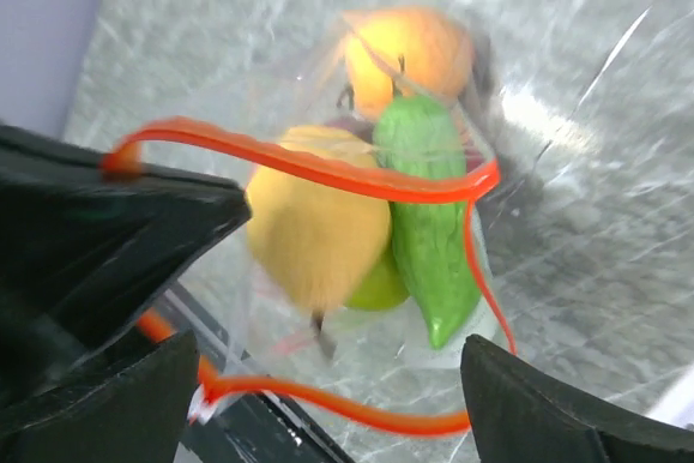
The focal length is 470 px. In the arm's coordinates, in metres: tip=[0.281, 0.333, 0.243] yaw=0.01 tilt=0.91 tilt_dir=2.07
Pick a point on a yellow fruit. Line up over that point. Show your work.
Yellow fruit: pixel (318, 236)
Spot straight below the gripper: (445, 303)
Gap right in the image: about -0.038 m
Gap up in the image: about 0.033 m
Image right, in the arm's axes = (cos(yaw), sin(yaw)) = (cos(0.01), sin(0.01)) = (1.000, 0.010)
Image up, in the arm's axes = (-sin(yaw), cos(yaw)) = (-0.010, 1.000)
Move = gap right * image right + gap up * image up = -0.038 * (1.000, 0.010) + 0.033 * (-0.010, 1.000) = (-0.038, 0.033) m
Goal = tip + move = (0.281, 0.333) + (-0.038, 0.033) = (0.243, 0.366) m
Length of the move = sqrt((-0.038)^2 + 0.033^2) = 0.050 m
Lined up already (within 0.02 m)? 0.050 >= 0.02, so no
